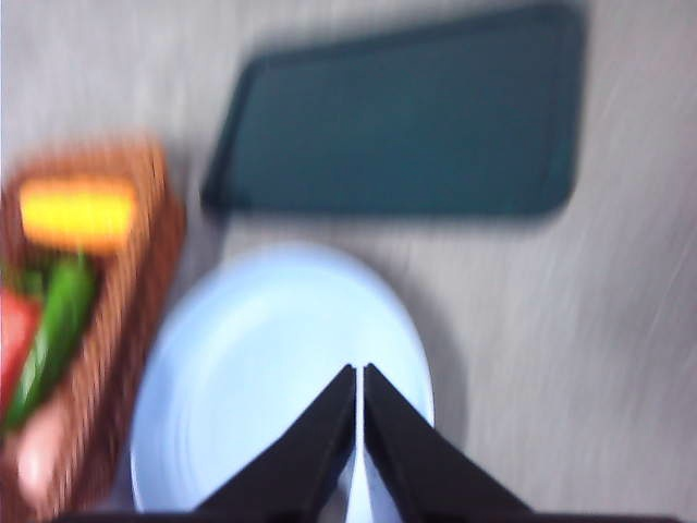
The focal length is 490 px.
What's the camera's distance to point [115, 168]?
0.382 metres
Tell me which of point [37, 335] and point [29, 52] is more distant from the lens.
point [29, 52]
Is point [664, 499] farther from the camera than point [253, 96]?
no
Let me know the depth of point [139, 48].
0.507 metres
If I'm looking through this camera, how far away is point [5, 481]?
0.338 metres
Taking depth into account, what's the distance between point [115, 168] and point [37, 335]?
0.134 metres
